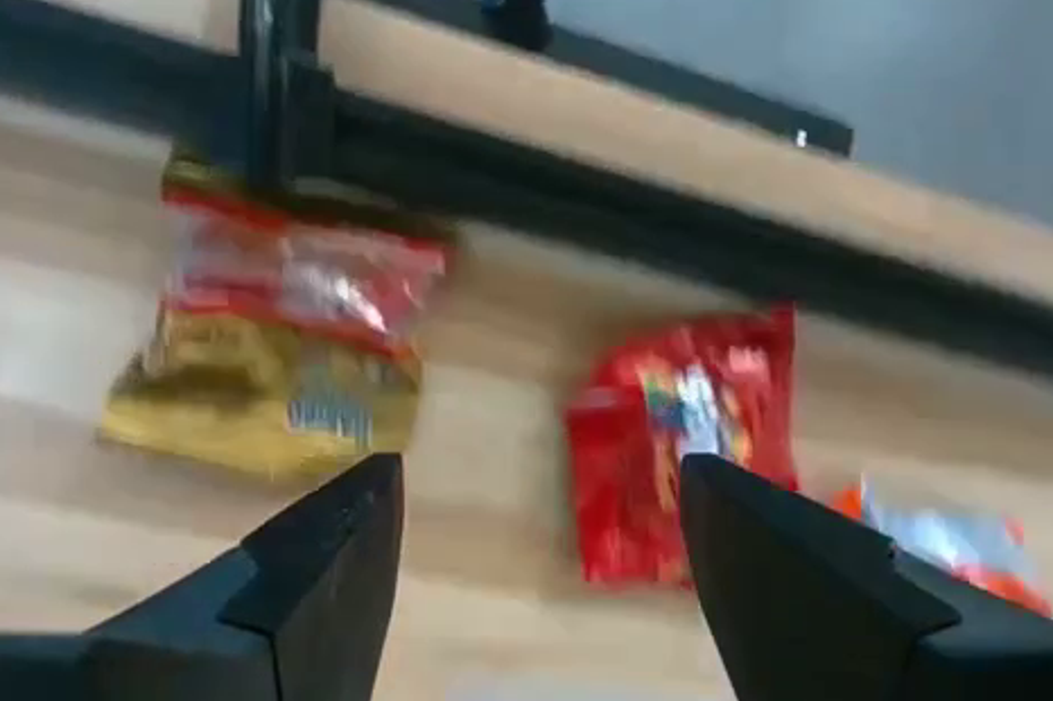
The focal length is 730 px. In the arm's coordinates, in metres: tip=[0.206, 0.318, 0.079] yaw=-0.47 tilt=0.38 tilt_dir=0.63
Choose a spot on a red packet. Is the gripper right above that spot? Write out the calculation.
Red packet: at (685, 437)
Spot straight below the gripper: (467, 430)
Gap right in the image ≈ 0.057 m
Gap up in the image ≈ -0.002 m
Image right, in the arm's axes = (cos(yaw), sin(yaw)) = (cos(-0.47), sin(-0.47)) = (0.892, -0.453)
Image up, in the arm's axes = (-sin(yaw), cos(yaw)) = (0.453, 0.892)
Move = gap right · image right + gap up · image up = 0.057 · (0.892, -0.453) + (-0.002) · (0.453, 0.892) = (0.050, -0.028) m
Target = tip + move = (0.206, 0.318) + (0.050, -0.028) = (0.256, 0.290) m
Distance to move = √(0.050² + (-0.028)²) = 0.057 m
Lined up (within 0.02 m)? 0.057 ≥ 0.02, so no
